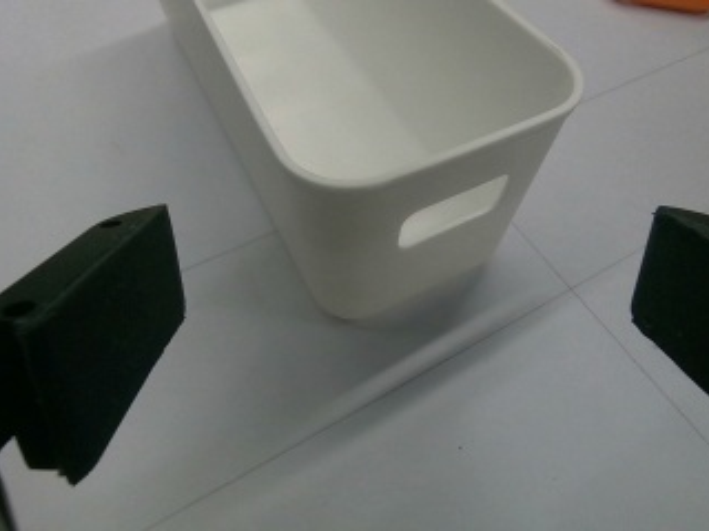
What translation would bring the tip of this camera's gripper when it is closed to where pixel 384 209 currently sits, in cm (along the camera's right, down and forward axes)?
(-0.2, -1.1, 2.4)

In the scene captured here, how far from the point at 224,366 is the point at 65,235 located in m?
0.106

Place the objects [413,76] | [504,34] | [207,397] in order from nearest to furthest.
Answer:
[504,34] < [207,397] < [413,76]

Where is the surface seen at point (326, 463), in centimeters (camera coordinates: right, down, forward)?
(-1.0, 7.2, 17.4)

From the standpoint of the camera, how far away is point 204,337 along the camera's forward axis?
20.2 centimetres

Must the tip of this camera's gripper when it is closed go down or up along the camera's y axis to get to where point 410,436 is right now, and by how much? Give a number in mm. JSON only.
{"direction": "down", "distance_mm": 68}

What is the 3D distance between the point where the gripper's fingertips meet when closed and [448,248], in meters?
0.075

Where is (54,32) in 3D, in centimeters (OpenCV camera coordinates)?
(-19.4, -15.2, 31.9)

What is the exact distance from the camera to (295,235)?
0.171 meters

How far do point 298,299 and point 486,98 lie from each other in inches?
4.47

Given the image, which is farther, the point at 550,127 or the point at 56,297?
the point at 550,127

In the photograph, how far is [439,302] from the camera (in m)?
0.208

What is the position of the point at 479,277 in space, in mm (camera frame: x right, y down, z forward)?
(56, 5, 214)

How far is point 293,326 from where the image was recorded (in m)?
0.204

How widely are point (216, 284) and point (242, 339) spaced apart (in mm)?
31

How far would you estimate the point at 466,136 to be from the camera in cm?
21.1

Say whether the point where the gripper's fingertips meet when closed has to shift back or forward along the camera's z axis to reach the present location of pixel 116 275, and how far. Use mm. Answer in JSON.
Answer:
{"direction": "back", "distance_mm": 35}

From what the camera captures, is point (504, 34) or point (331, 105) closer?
point (504, 34)

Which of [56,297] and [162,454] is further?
[162,454]

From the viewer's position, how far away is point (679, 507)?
0.162 meters

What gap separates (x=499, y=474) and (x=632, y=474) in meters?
0.049

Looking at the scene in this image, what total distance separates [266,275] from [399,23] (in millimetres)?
134

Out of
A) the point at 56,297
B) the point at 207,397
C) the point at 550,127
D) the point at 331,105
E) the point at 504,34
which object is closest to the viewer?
the point at 56,297

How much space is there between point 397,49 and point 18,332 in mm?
223

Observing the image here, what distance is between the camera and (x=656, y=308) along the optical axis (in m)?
0.088

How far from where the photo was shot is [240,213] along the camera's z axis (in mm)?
236

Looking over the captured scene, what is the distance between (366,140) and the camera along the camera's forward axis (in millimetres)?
258
